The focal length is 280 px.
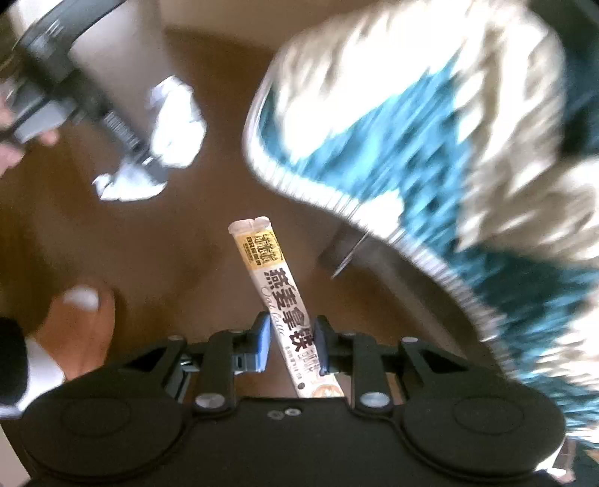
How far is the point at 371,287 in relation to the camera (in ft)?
1.43

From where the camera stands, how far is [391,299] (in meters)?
0.43

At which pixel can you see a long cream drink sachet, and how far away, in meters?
[279,296], 0.147 meters

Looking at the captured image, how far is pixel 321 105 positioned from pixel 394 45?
0.237 feet

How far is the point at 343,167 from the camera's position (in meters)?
0.23

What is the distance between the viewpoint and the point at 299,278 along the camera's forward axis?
430 mm

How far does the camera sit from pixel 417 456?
38 millimetres

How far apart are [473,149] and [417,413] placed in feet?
0.57

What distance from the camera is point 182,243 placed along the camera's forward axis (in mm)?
427

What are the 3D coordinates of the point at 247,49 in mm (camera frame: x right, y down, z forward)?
(-131, -603, 649)

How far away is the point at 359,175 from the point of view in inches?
8.87

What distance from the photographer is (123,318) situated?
0.37m

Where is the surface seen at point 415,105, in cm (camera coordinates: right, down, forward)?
(8.1, -9.8, 15.1)

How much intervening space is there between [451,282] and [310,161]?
190 mm

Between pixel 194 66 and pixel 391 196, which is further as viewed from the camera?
pixel 194 66

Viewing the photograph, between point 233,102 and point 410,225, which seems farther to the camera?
point 233,102

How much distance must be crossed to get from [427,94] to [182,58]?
78.3 centimetres

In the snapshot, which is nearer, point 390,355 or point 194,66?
point 390,355

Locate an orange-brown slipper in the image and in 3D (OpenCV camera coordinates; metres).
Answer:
[79,322], at (-0.301, 0.095, 0.301)
